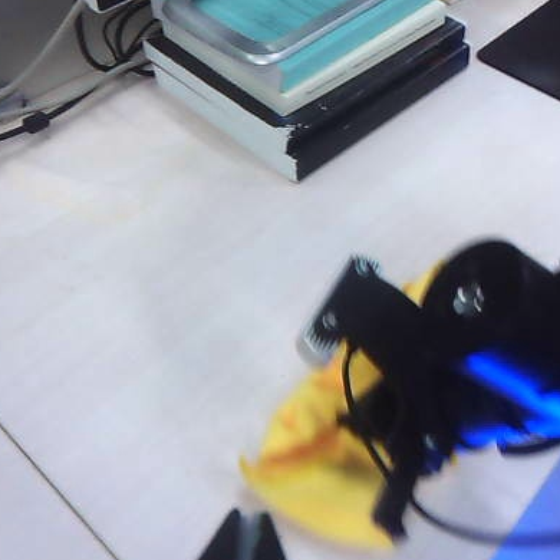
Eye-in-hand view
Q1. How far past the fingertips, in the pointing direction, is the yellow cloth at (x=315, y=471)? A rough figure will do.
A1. The yellow cloth at (x=315, y=471): 9 in.

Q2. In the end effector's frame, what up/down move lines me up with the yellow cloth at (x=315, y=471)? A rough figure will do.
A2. Move the gripper 10 in down.

